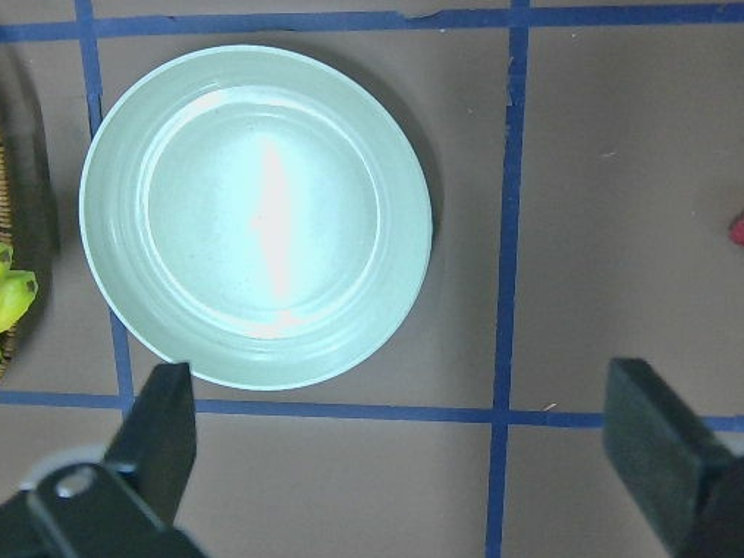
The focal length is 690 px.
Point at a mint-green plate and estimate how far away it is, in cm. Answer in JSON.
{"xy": [257, 212], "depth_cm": 40.0}
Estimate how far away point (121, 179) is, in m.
0.39
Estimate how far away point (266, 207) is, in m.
0.40
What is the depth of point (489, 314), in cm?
40.8
